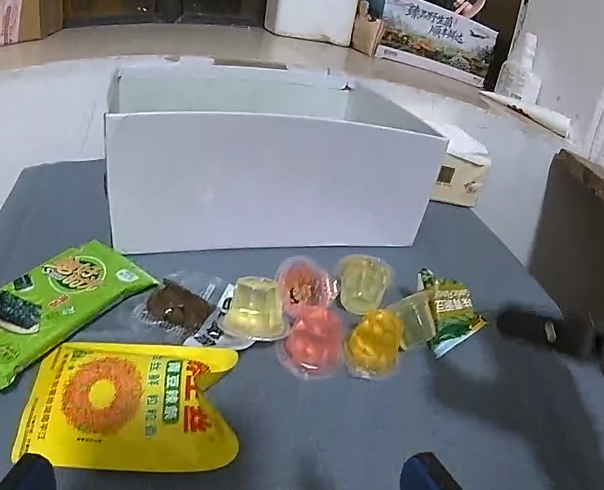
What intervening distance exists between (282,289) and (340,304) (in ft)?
0.164

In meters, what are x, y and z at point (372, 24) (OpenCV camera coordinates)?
(0.154, -0.444, 0.749)

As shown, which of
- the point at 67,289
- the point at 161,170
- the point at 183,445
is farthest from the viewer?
the point at 161,170

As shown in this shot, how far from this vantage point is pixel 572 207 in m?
0.755

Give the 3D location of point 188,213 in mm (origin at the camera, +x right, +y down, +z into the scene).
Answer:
(-87, -26, 317)

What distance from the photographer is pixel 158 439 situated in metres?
0.179

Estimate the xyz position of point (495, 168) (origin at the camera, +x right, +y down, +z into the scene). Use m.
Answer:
(0.326, -0.142, 0.652)

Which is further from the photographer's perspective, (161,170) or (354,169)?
(354,169)

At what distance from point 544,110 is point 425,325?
0.677 m

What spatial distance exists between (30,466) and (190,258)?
26.0 cm

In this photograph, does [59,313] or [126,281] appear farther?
[126,281]

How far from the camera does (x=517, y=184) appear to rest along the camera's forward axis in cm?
68.5

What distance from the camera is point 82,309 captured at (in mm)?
240

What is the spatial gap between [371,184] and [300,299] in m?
0.130

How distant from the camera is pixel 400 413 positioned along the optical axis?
246 mm

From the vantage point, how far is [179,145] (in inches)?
11.07

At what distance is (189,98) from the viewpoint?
454 mm

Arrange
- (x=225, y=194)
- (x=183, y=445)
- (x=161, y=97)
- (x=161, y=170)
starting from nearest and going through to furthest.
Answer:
1. (x=183, y=445)
2. (x=161, y=170)
3. (x=225, y=194)
4. (x=161, y=97)

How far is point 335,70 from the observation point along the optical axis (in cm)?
50.5

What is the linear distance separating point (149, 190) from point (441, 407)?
0.840 feet

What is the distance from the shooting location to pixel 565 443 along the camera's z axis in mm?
252

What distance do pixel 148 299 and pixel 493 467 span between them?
0.254 metres

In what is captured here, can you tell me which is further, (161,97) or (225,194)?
(161,97)
